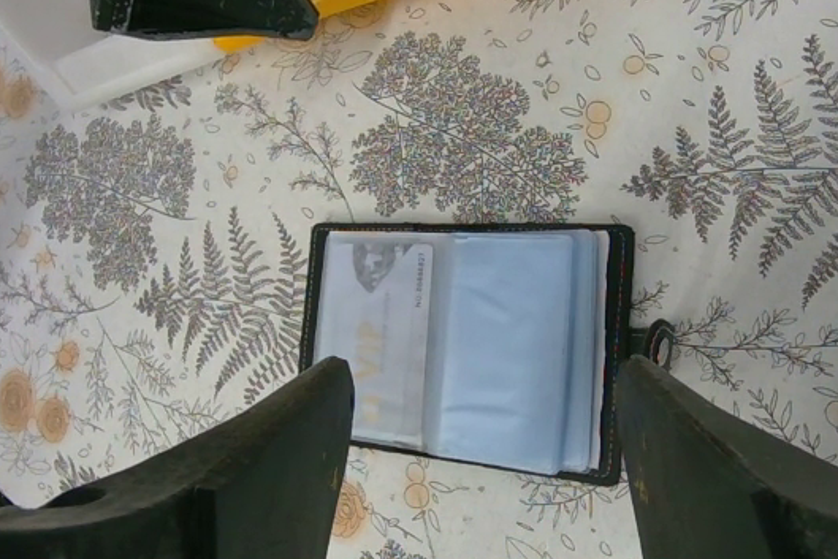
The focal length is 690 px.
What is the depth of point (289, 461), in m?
0.102
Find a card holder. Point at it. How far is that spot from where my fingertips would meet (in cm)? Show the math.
Where the fingertips would meet: pixel (482, 371), depth: about 14.9 cm
Card holder: pixel (477, 388), depth: about 28.7 cm
Ahead = object depth - fingertip depth = 28.7 - 14.9 = 13.8 cm
Right of the fingertips: about -0.3 cm
Down from the fingertips: about 2.4 cm
Total distance = sqrt(ahead^2 + right^2 + down^2) = sqrt(13.8^2 + (-0.3)^2 + 2.4^2) = 14.0 cm
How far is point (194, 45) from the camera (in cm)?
35.9
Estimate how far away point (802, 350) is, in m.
0.248
